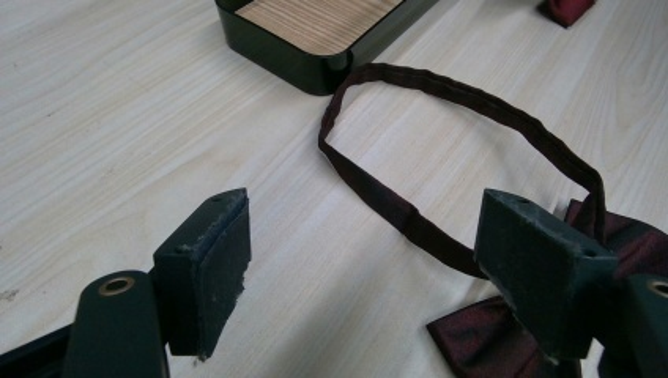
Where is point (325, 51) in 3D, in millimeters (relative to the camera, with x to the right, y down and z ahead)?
(-6, -91, 225)

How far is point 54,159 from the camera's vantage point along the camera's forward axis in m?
0.179

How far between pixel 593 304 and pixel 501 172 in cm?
14.0

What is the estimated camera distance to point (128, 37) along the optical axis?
9.15 inches

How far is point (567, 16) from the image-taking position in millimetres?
268

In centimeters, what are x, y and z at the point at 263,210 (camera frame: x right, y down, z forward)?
(-3.5, 1.1, 17.3)

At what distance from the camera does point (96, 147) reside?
18.5 cm

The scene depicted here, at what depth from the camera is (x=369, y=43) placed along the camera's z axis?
0.703 ft

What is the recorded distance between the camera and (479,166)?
197 mm

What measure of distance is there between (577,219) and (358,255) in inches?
4.14

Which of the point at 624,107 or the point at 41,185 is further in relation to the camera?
the point at 624,107

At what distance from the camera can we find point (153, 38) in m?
0.233

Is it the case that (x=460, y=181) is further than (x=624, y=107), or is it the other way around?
(x=624, y=107)

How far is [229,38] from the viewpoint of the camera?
8.85 inches

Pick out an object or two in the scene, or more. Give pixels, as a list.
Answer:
- looped neck band (441,95)

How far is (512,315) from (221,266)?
129 millimetres

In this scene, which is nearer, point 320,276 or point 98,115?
point 320,276

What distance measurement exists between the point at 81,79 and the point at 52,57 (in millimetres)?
30
